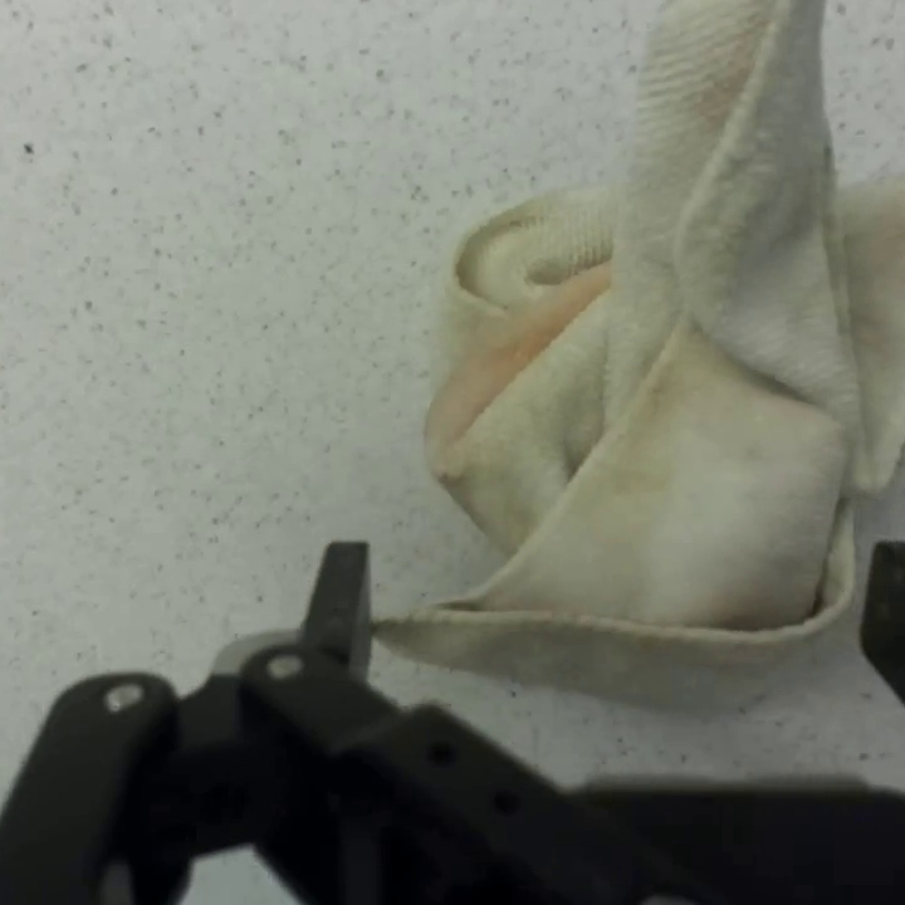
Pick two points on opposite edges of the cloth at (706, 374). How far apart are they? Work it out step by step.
Real size ~ 12.1 cm
Opposite edges: (457, 248), (892, 469)
Size in pixels = sqrt((892 - 457)**2 + (469 - 248)**2) = 488 px
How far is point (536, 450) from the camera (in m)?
0.223
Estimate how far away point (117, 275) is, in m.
0.273
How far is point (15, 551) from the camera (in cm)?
31.2
